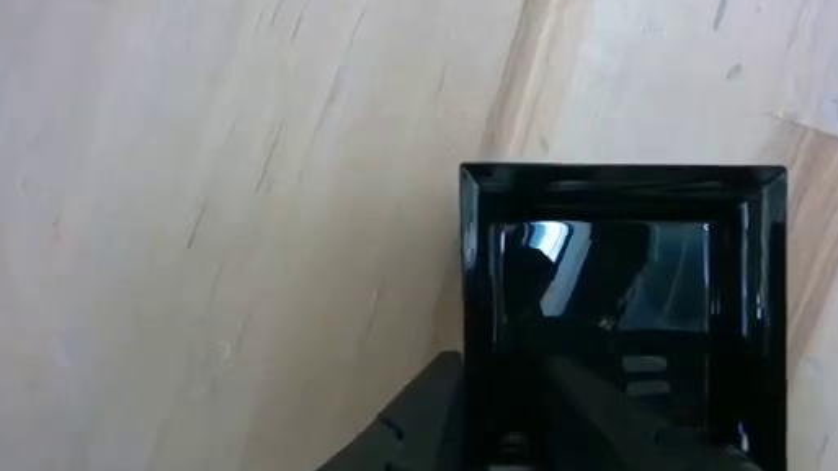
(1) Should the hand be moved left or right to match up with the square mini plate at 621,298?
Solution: From what I can see, right.
